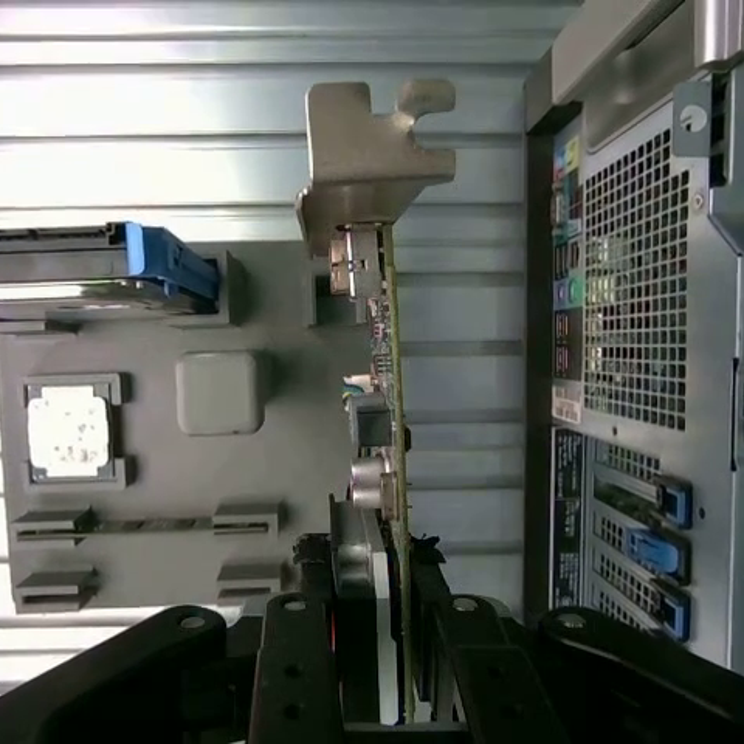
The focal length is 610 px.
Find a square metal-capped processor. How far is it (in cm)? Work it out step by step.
Position in the image: (67, 406)
Edges: (72, 375), (76, 488)
Size in pixels = sqrt((76 - 72)**2 + (488 - 375)**2) = 113 px
Physical size ~ 6.2 cm
Distance from the camera = focal length * physical size / size in pixels = 610 * 6.2 / 113 = 33.5 cm
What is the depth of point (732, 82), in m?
0.195
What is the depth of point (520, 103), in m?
0.340
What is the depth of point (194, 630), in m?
0.096
